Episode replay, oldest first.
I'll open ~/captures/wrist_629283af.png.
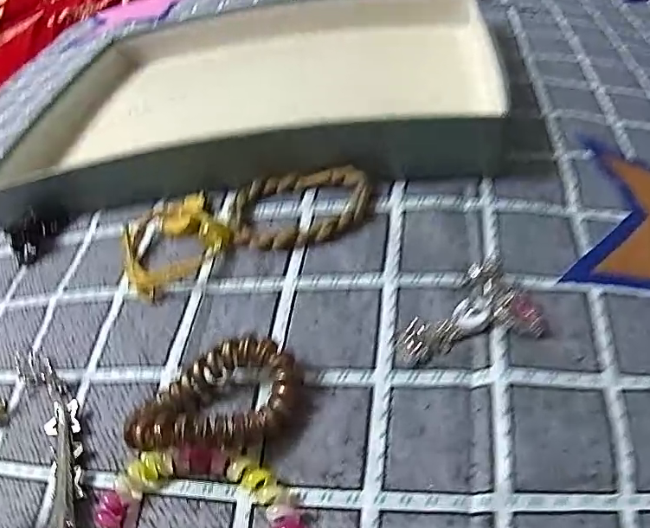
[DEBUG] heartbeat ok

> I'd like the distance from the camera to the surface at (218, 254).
22.7cm.
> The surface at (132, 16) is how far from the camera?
58.9cm.
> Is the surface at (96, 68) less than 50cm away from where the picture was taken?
Yes.
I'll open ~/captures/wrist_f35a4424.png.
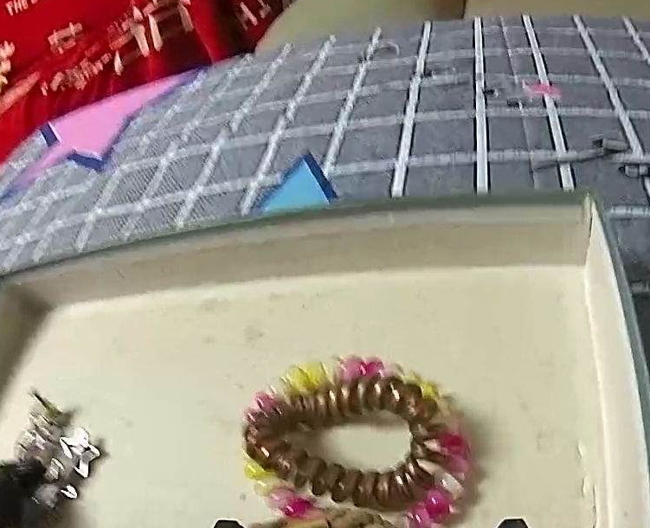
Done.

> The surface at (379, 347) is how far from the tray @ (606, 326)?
7.7cm.
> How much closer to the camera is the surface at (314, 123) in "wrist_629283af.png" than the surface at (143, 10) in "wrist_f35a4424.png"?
57.5cm.
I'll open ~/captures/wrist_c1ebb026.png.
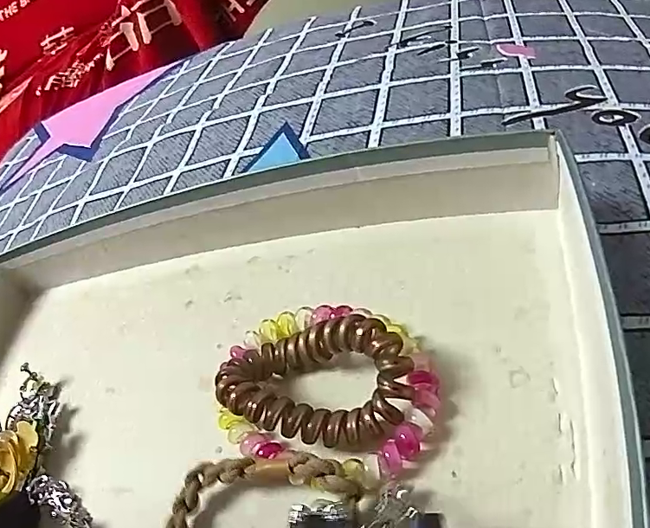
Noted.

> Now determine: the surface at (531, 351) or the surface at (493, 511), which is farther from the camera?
The surface at (531, 351).
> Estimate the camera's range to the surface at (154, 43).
83.5cm.
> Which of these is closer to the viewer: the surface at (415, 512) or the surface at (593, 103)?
The surface at (415, 512).
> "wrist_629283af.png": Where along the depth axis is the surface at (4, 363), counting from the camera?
21.6cm.
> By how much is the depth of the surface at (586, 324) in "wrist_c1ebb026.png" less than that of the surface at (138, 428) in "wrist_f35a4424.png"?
5.1cm.
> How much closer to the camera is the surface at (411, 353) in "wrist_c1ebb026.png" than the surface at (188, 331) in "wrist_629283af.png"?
5.7cm.
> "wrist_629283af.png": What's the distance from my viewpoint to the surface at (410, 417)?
16.1cm.
